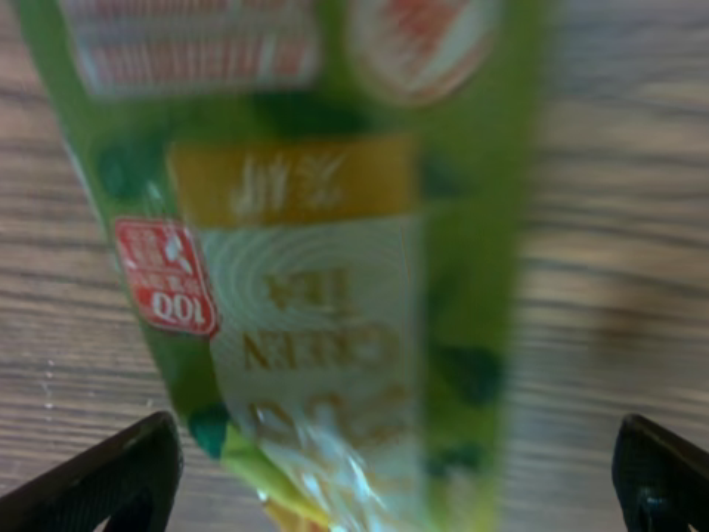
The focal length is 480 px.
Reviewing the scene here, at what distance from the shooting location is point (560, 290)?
0.107 metres

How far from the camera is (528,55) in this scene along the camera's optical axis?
0.284ft

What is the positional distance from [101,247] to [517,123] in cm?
9.6

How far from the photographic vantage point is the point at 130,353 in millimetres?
127

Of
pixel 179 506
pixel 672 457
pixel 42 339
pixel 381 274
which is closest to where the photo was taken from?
pixel 672 457

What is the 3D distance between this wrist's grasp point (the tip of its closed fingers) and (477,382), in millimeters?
31

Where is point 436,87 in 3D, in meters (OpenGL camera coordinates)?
(0.015, 0.033, -0.087)

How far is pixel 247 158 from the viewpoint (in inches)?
3.35

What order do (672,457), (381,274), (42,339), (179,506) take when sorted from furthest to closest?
(179,506)
(42,339)
(381,274)
(672,457)

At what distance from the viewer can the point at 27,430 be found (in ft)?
0.466

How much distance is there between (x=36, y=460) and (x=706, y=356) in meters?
0.186

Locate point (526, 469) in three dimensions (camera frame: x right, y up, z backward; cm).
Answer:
(4.8, -5.7, -13.0)

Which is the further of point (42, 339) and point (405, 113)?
point (42, 339)

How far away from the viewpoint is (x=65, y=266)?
117 mm

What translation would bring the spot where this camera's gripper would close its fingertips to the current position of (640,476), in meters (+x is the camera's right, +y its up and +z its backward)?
(0.043, -0.003, 0.014)

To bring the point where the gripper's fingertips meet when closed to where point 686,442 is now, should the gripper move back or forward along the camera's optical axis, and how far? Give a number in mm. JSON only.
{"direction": "back", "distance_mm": 21}

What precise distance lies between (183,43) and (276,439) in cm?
8.0

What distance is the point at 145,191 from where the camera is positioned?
3.59 inches

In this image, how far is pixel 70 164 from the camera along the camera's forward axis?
10.6 cm

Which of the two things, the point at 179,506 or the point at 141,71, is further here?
the point at 179,506

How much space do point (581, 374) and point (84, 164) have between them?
12.1 cm

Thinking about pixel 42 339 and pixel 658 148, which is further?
pixel 42 339

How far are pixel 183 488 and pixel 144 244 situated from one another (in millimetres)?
88

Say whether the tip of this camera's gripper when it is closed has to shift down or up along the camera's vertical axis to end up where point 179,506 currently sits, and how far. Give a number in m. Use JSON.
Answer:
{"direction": "down", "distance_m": 0.039}

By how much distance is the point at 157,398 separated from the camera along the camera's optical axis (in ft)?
0.434

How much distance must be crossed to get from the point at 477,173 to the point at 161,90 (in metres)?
0.061

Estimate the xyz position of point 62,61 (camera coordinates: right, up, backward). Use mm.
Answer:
(-54, 38, -93)
